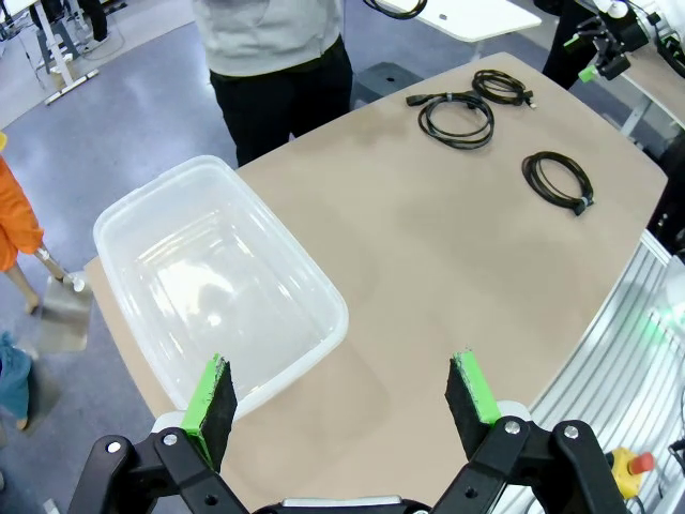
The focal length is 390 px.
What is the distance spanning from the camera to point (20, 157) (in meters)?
1.914

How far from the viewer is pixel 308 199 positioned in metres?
0.628

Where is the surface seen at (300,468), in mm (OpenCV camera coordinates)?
(-49, 244, 423)

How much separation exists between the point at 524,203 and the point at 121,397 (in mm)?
1475

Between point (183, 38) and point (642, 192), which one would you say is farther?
point (183, 38)

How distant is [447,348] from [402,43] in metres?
2.658

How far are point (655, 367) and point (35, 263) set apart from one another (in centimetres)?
241.8

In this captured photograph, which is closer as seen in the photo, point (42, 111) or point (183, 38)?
point (42, 111)

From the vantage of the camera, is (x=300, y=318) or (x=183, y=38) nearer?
(x=300, y=318)

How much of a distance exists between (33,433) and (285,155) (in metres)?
1.554

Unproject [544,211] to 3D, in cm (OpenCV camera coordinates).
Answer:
(37.6, -10.0, 64.6)

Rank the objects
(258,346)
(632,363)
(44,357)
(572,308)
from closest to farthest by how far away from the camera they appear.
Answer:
(258,346), (572,308), (632,363), (44,357)

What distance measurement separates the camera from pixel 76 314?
141.5 centimetres

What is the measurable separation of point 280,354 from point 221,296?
0.121m

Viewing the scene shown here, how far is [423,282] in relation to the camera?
0.560 metres

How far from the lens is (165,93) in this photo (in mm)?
2198

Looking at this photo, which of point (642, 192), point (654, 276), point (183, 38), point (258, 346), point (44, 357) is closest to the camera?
point (258, 346)

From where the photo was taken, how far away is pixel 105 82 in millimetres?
2303

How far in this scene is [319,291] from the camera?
17.02 inches

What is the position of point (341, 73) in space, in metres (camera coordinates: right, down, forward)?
(0.003, -0.516, 0.958)

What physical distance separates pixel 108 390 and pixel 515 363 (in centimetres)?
144.2

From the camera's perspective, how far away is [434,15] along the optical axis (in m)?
1.077

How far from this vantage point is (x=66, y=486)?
3.465 feet
